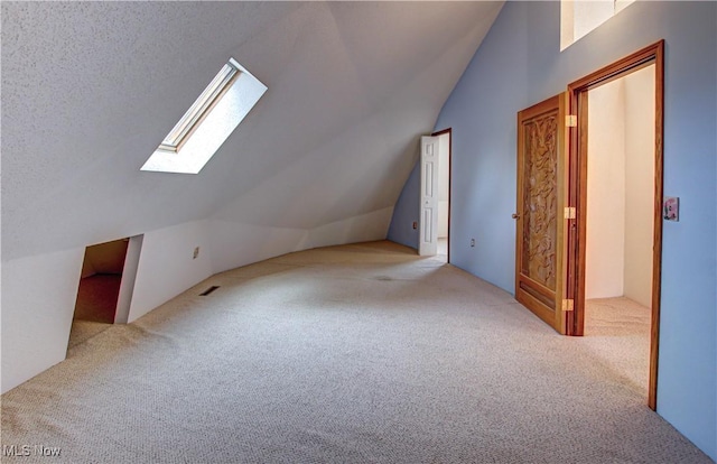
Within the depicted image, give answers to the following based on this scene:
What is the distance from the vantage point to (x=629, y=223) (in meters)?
4.30

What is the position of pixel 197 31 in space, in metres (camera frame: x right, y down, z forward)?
(-0.83, -1.03, 2.24)

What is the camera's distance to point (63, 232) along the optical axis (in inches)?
101

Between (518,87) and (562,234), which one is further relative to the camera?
(518,87)

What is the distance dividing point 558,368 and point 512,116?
261cm

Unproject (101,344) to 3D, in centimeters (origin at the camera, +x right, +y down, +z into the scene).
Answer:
(-181, 79, 307)

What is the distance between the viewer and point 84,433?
78.2 inches

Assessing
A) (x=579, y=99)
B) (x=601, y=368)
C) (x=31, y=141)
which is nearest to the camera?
(x=31, y=141)

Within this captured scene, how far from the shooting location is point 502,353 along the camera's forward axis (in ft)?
9.79

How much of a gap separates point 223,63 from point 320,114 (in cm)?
188

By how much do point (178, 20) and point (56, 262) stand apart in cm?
166

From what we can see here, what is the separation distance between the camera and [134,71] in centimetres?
205

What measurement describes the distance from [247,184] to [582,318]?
11.3ft

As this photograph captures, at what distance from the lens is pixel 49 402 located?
7.34 feet

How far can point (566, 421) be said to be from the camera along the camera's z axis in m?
2.13

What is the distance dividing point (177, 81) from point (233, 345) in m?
1.78

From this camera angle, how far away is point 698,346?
195 cm

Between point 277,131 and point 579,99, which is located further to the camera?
point 277,131

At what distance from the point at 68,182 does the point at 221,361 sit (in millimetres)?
1372

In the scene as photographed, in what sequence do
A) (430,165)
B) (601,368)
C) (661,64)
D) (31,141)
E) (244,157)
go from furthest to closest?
(430,165)
(244,157)
(601,368)
(661,64)
(31,141)

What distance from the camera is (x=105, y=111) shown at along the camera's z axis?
208 cm

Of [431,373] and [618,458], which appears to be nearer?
[618,458]

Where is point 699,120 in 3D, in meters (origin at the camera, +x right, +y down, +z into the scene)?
(1.54, -0.50, 1.97)
